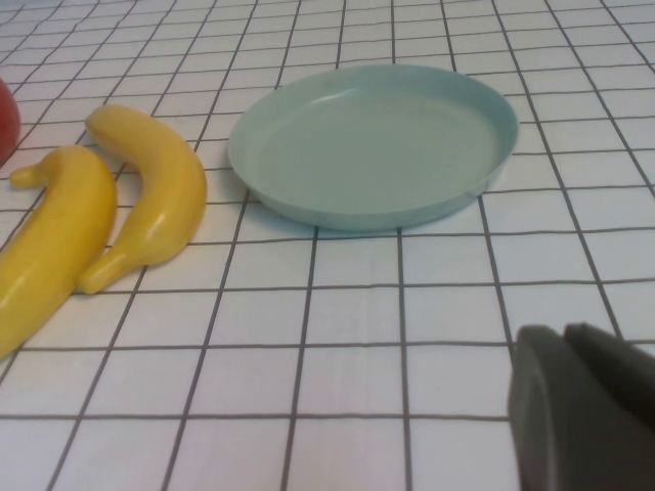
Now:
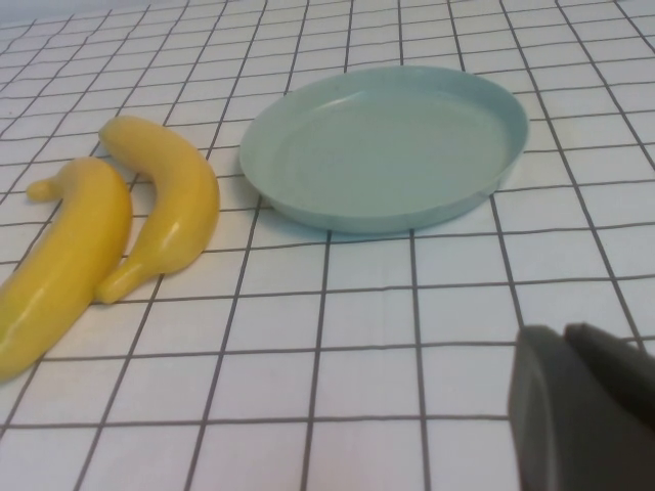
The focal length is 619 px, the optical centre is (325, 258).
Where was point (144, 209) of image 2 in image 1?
[130, 199]
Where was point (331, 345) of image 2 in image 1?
[315, 341]
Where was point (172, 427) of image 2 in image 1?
[152, 420]
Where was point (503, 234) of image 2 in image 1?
[490, 235]
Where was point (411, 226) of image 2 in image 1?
[399, 224]
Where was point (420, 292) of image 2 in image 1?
[406, 290]
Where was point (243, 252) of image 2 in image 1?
[229, 245]
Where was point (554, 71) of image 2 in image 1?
[544, 74]
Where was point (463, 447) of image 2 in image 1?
[445, 447]
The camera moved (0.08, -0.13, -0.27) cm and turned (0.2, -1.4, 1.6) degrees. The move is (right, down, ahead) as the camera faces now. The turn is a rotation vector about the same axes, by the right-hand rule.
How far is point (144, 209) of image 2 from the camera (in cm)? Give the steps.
Match in image 1: (130, 199)
Lens distortion: small
Corrected for the turn = (130, 199) rotated by (-0.2, 1.4, -1.6) degrees = (145, 207)
Disparity in y = 207 - 209 = -2 px, too small to triangulate
Depth by eye: about 45.5 cm
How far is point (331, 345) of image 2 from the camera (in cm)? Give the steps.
Match in image 1: (315, 341)
Lens distortion: small
Corrected for the turn = (315, 341) rotated by (-0.2, 1.4, -1.6) degrees = (332, 343)
Disparity in y = 343 - 345 = -2 px, too small to triangulate
Depth by eye: about 32.5 cm
